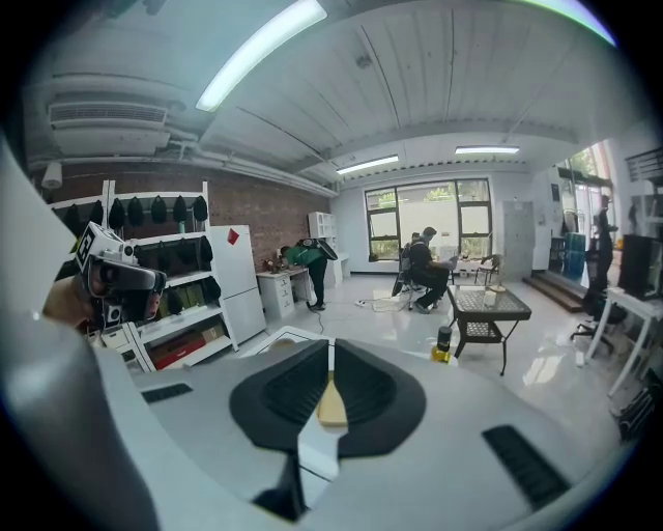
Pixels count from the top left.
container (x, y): (332,406)
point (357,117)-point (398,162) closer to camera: Point (357,117)
